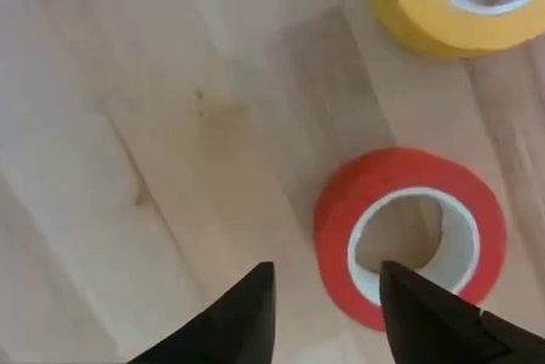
Which way must the red tape roll at pixel x=394, y=174 move to be centred horizontally in the photo, right or left?

left

Would the fingers be to the right of the yellow tape roll at pixel x=445, y=28 in this picture?

no

Judging by the image, which way, down or up, should the yellow tape roll at pixel x=445, y=28 go to reach the red tape roll at pixel x=394, y=174?

down

Hey, if I nudge the gripper 0.06 meters forward, are the fingertips going to end up past the yellow tape roll at pixel x=445, y=28?

yes

